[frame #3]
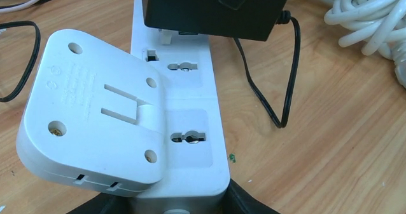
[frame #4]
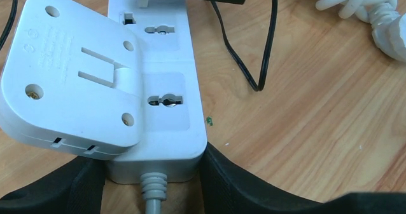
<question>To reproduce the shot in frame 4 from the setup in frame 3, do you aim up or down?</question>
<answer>down</answer>
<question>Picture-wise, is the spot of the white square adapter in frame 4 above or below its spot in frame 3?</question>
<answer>above</answer>
